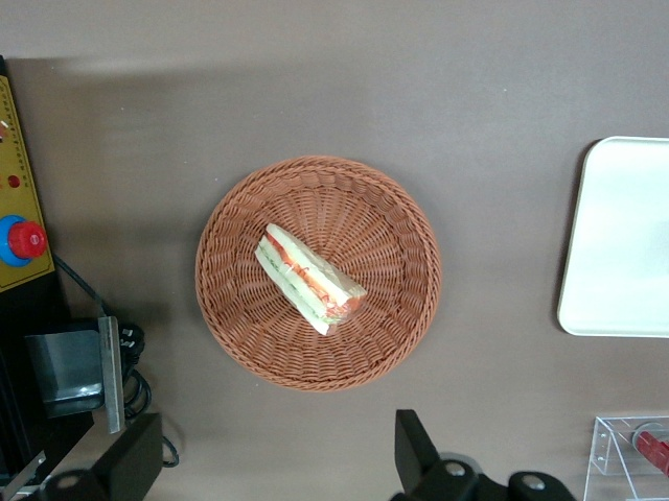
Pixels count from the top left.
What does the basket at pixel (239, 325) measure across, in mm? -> 292 mm
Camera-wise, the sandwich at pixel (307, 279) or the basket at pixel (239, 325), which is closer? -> The sandwich
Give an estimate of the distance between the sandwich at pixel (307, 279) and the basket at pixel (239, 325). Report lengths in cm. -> 14.1 cm
